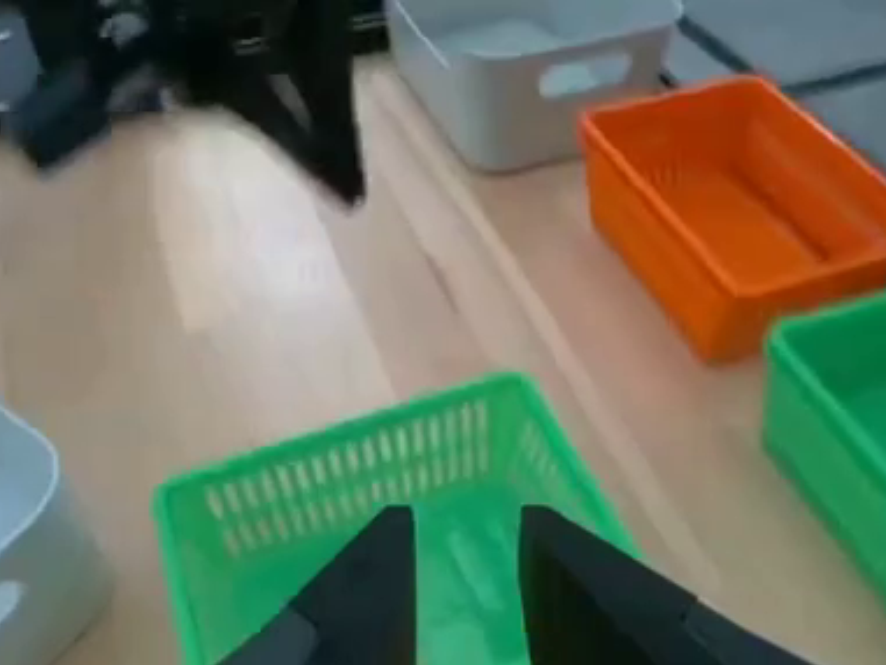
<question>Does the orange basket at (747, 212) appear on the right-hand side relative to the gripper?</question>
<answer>Yes.</answer>
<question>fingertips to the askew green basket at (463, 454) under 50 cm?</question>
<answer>Yes.</answer>
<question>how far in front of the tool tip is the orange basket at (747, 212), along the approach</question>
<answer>13.9 in.</answer>
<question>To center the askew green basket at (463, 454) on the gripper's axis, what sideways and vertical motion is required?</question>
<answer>Right by 0.5 in and down by 2.9 in.</answer>
